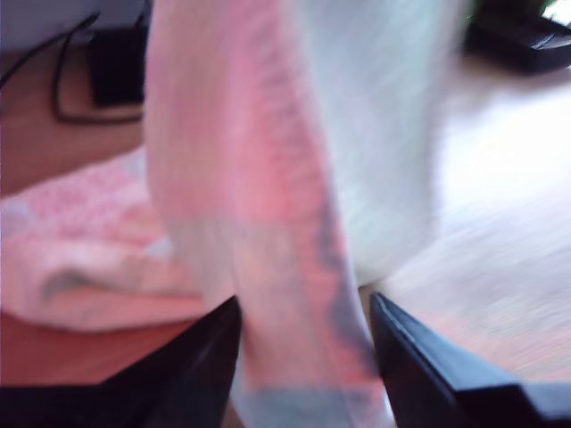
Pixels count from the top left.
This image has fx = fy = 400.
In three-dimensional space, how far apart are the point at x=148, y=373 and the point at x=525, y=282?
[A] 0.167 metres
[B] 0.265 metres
B
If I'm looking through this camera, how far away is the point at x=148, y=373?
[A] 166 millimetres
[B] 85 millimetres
B
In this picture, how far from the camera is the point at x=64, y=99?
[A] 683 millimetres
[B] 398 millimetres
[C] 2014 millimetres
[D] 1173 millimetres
B
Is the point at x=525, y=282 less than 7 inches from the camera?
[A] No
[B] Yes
A
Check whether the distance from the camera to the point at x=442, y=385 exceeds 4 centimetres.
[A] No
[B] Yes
B
